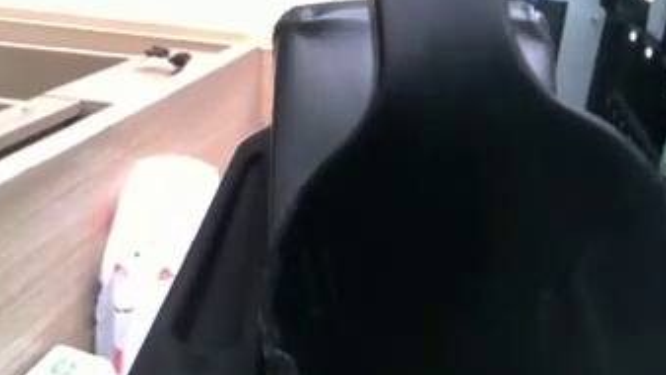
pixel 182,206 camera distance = 59.4 cm
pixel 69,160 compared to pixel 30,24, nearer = pixel 69,160
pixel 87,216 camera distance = 55.3 cm
